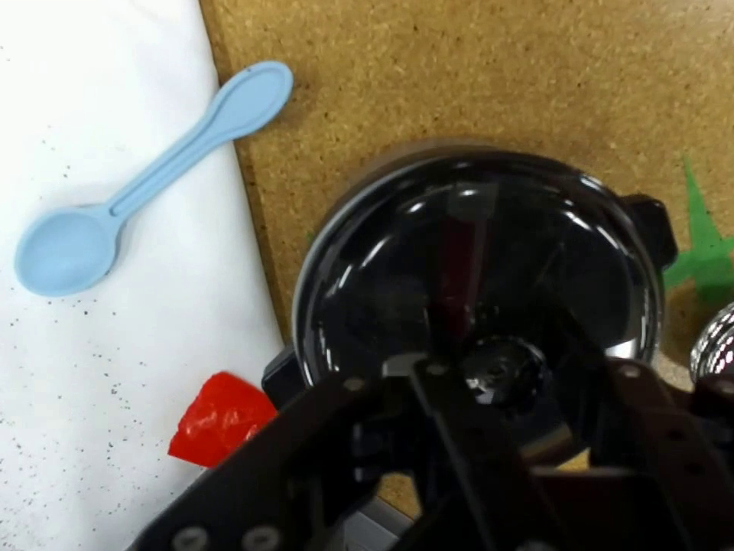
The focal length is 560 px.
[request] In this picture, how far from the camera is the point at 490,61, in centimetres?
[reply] around 22.2 centimetres
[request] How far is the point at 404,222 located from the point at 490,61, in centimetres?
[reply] around 9.8 centimetres
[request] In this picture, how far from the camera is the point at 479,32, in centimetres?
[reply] around 21.8 centimetres
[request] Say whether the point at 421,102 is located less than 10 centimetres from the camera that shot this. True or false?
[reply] false
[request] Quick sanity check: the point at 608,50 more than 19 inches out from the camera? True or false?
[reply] false
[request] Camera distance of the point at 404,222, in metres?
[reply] around 0.165 metres
